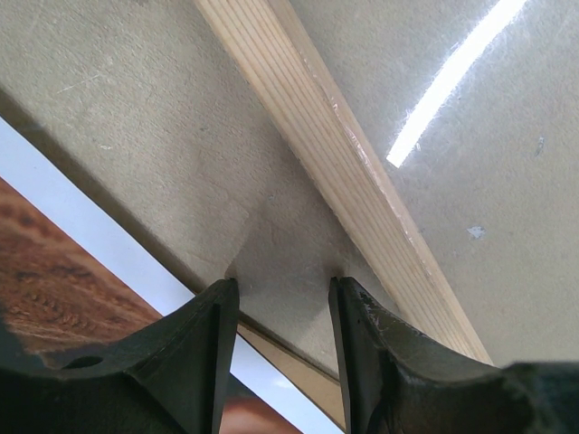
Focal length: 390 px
Give the 3D distance separating the surface at 337,34 and the surface at 567,71. Use a full sentence.

The estimated distance from the surface at 567,71 to the surface at 337,34 is 0.075 metres.

how far away is the surface at 260,302 from the camera in this shot
Use a full sentence.

The surface at 260,302 sits 0.155 metres from the camera.

Estimate the camera's range to the surface at 337,34. Use a full sentence.

Relative to the camera, the surface at 337,34 sits at a depth of 0.114 metres.

What's the straight distance from the surface at 260,302 over to the surface at 326,233? Use a full sentence.

The segment joining the surface at 260,302 and the surface at 326,233 has a length of 0.039 metres.

How far does the surface at 326,233 lie from the point of view of this shot? Use a full sentence.

From where the picture was taken, the surface at 326,233 is about 0.142 metres away.

Distance to the surface at 397,204 exceeds distance to the surface at 289,38 by how much? Use a full sentence.

Depth-wise, the surface at 397,204 exceeds the surface at 289,38 by 0.024 metres.

